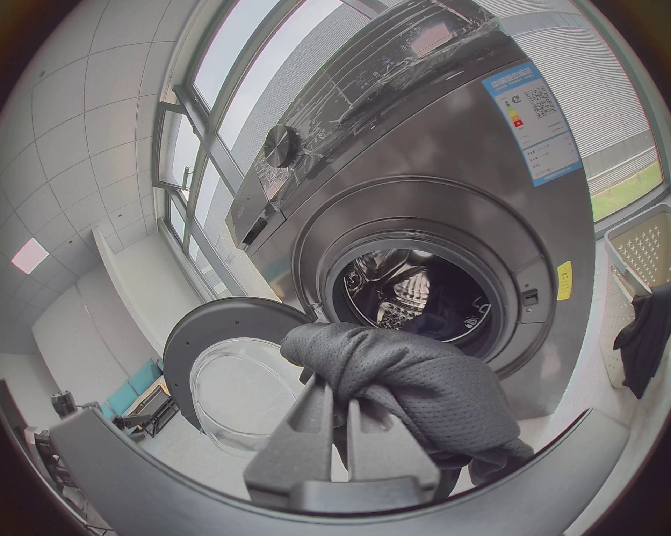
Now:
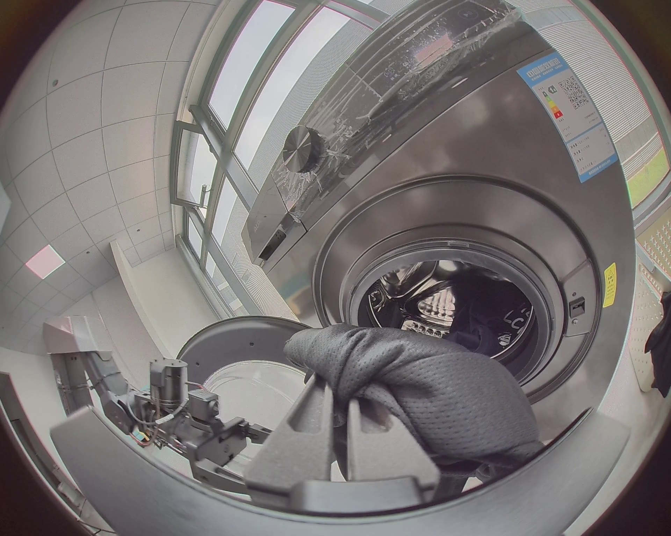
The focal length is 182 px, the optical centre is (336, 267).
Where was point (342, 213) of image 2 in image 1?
[316, 205]
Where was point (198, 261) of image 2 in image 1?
[181, 245]
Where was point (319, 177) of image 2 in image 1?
[296, 172]
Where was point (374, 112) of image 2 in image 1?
[344, 117]
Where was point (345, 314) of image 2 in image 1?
[321, 295]
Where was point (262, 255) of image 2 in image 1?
[246, 241]
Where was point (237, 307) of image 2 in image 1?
[221, 290]
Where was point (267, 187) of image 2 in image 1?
[251, 174]
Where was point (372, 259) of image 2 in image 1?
[343, 245]
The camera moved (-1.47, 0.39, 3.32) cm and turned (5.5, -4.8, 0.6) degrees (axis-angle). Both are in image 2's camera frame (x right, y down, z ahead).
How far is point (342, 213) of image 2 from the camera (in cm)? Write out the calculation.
Same point in image 1: (316, 205)
Lens distortion: small
Without the rotation = (316, 205) rotated by (-5.5, 4.8, -0.6) degrees = (331, 224)
Parallax in x = 331 − 342 = -11 px
Pixels from centre = 331 − 336 = -5 px
Depth = (focal length × move right − pixels from centre × move ahead) ÷ parallax = (182 × (-1.47) − (-5) × 3.32) ÷ (-11) = (-267.54 − (-16.6)) ÷ (-11) = -250.94 ÷ (-11) = 22.8 cm
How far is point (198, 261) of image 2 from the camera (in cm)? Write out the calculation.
Same point in image 1: (181, 245)
Lens distortion: too large to triangulate
Depth by eye ≈ 321.8 cm
